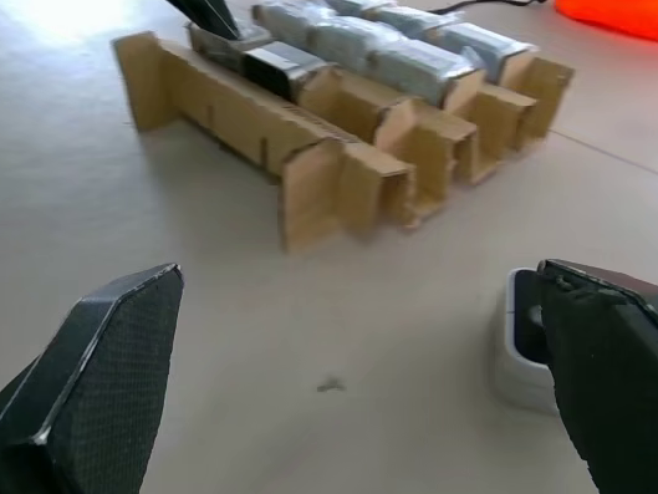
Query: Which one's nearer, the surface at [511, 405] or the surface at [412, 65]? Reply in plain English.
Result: The surface at [511, 405].
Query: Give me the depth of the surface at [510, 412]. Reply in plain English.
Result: The camera is 15 cm from the surface at [510, 412].
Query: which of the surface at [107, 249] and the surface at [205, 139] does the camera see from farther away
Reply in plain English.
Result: I'd go with the surface at [205, 139].
